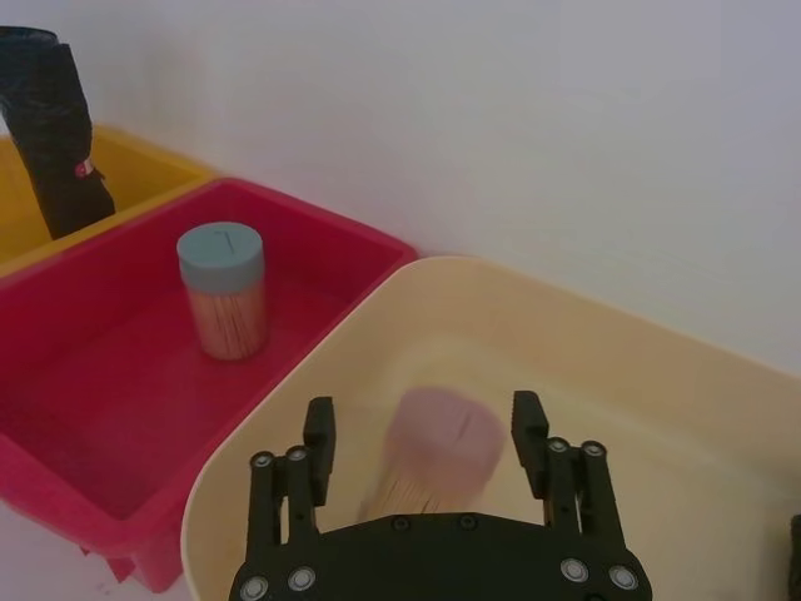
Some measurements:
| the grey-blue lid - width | 0.047 m |
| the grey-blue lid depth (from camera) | 0.289 m |
